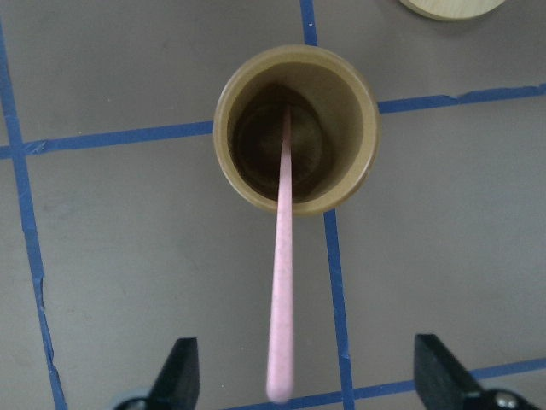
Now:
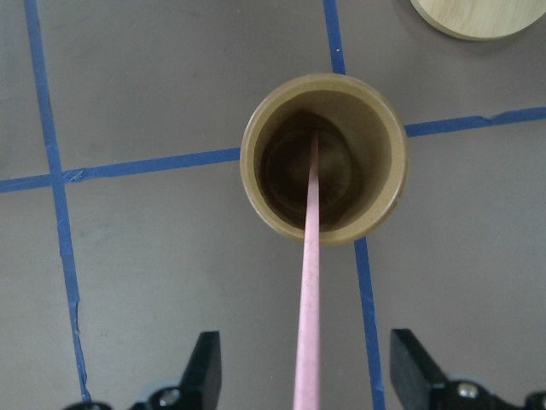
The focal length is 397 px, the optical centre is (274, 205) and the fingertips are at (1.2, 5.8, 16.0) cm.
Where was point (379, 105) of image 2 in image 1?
[352, 78]
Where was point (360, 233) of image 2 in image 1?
[331, 204]
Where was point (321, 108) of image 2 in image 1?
[293, 82]
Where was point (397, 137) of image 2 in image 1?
[369, 111]
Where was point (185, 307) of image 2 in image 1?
[155, 281]
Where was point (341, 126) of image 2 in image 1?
[313, 101]
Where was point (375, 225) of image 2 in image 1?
[346, 196]
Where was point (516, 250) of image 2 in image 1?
[477, 224]
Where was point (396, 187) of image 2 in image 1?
[367, 159]
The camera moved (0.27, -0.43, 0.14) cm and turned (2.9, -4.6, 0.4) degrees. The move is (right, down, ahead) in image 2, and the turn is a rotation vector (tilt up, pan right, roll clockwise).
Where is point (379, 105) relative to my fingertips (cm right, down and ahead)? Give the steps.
Same point in image 1: (352, 78)
Lens distortion: small
Corrected for the turn = (352, 78) rotated by (-2.9, 4.6, -0.4) degrees = (383, 97)
Shift in y = 97 - 105 = -8 px, too small to triangulate
Estimated depth: about 19.2 cm
Right of the camera = (x - centre x) * depth / focal length = (379 - 274) * 19.2 / 397 = 5.1 cm
Down from the camera = (y - centre y) * depth / focal length = (105 - 205) * 19.2 / 397 = -4.8 cm
Offset = (right, down, depth) - fingertips = (5.1, -4.8, 19.2) - (1.2, 5.8, 16.0) = (3.9, -10.6, 3.2) cm
Between the fingers? no
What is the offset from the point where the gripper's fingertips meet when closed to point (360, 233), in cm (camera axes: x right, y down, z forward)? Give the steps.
Same point in image 1: (331, 204)
Lens distortion: small
Corrected for the turn = (331, 204) rotated by (-2.9, 4.6, -0.4) degrees = (364, 224)
Shift in y = 224 - 233 = -9 px, too small to triangulate
Estimated depth: about 19.2 cm
Right of the camera = (x - centre x) * depth / focal length = (360 - 274) * 19.2 / 397 = 4.2 cm
Down from the camera = (y - centre y) * depth / focal length = (233 - 205) * 19.2 / 397 = 1.4 cm
Offset = (right, down, depth) - fingertips = (4.2, 1.4, 19.2) - (1.2, 5.8, 16.0) = (3.0, -4.4, 3.2) cm
Between the fingers? no
